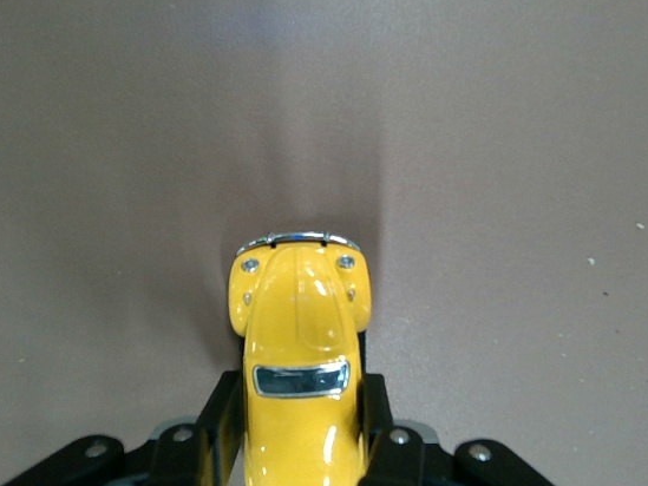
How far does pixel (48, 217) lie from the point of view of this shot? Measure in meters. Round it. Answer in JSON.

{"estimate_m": 0.15}

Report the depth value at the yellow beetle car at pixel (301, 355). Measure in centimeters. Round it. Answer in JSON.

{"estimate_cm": 14}

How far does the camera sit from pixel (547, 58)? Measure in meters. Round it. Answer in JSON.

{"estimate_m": 0.15}

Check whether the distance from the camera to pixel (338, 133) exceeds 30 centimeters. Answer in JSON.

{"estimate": false}

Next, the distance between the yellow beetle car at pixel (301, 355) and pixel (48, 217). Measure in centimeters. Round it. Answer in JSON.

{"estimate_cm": 10}

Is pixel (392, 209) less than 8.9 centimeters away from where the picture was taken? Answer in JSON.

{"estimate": false}

